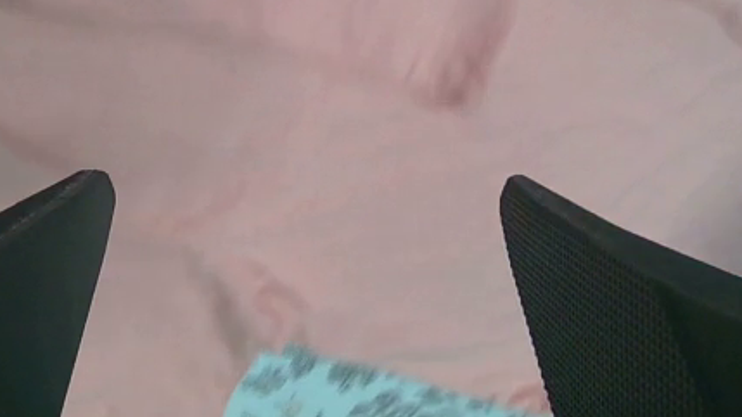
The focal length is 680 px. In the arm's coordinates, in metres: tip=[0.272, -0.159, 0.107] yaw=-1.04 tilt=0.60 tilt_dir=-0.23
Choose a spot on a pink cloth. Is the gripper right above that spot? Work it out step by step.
Pink cloth: pixel (649, 45)
Where the gripper would land: (185, 52)
Offset right in the image ≈ 0.214 m
Offset up in the image ≈ -0.028 m
Image right, in the arm's axes = (cos(yaw), sin(yaw)) = (cos(-1.04), sin(-1.04)) = (0.506, -0.862)
Image up, in the arm's axes = (-sin(yaw), cos(yaw)) = (0.862, 0.506)
Move = offset right × image right + offset up × image up = 0.214 × (0.506, -0.862) + (-0.028) × (0.862, 0.506) = (0.084, -0.199) m
New position = tip + move = (0.272, -0.159) + (0.084, -0.199) = (0.356, -0.358) m
Distance to move = √(0.084² + (-0.199)²) = 0.216 m
Lined up (within 0.02 m)? 0.216 ≥ 0.02, so no
